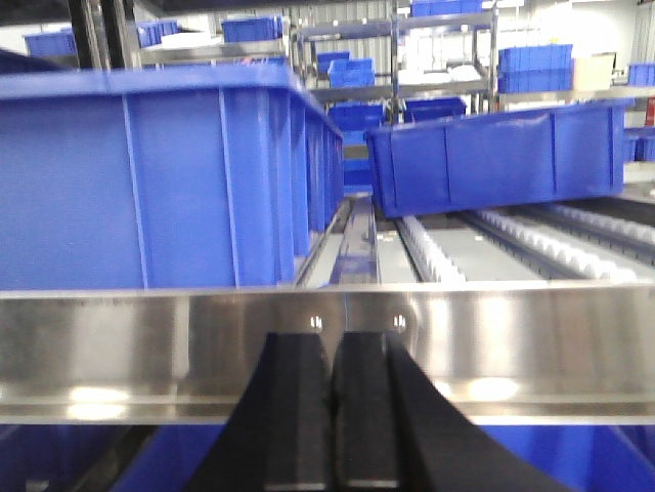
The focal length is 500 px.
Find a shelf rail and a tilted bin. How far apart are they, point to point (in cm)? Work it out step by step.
Shelf rail: at (155, 350), depth: about 36.0 cm
Tilted bin: at (501, 158), depth: about 96.1 cm
Difference across the image: about 50.4 cm
Depth difference = 96.1 - 36.0 = 60.1 cm
Total distance = sqrt(difference across the image^2 + depth difference^2) = sqrt(50.4^2 + 60.1^2) = 78.4 cm
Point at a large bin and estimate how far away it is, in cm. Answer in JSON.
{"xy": [155, 174], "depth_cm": 35.3}
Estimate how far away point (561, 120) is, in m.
0.937
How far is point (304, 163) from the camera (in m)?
0.489
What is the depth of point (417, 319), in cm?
34.8
